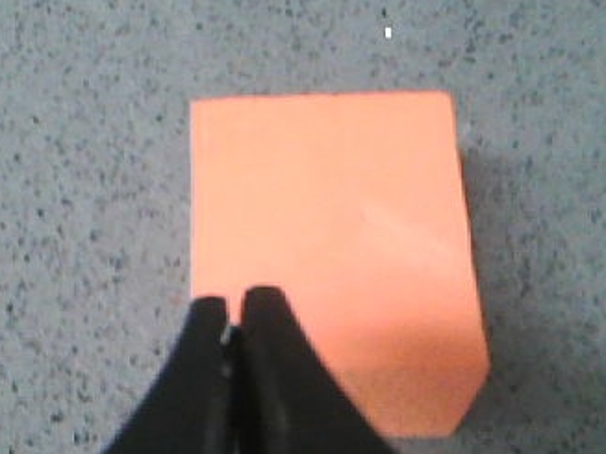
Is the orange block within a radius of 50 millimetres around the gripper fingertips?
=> No
